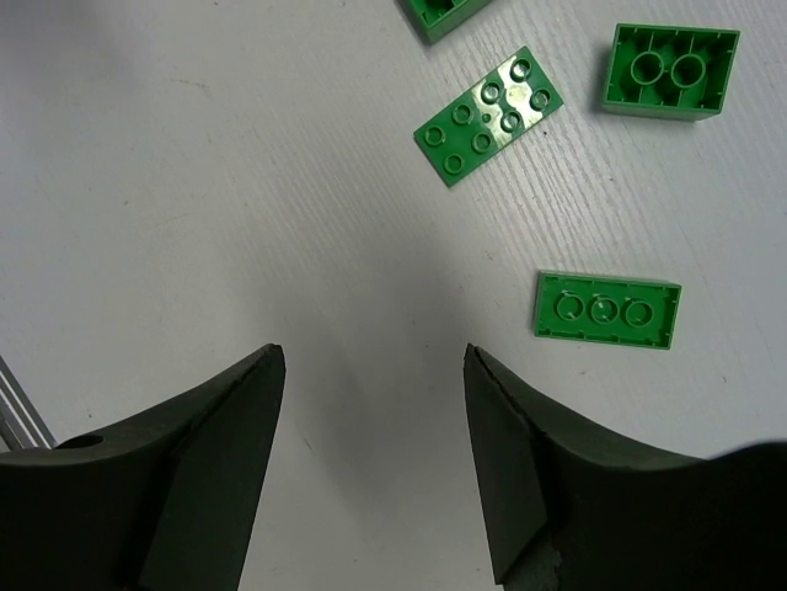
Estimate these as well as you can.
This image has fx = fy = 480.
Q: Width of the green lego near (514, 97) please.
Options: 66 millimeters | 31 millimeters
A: 31 millimeters
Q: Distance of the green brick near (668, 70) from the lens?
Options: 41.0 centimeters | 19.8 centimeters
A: 19.8 centimeters
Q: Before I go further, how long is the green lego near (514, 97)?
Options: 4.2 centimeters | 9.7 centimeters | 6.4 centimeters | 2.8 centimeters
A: 6.4 centimeters
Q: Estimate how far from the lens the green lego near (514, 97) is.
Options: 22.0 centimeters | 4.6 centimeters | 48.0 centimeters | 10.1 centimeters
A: 22.0 centimeters
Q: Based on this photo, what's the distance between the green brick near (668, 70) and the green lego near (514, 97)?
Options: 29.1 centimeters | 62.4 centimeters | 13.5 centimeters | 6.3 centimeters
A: 6.3 centimeters
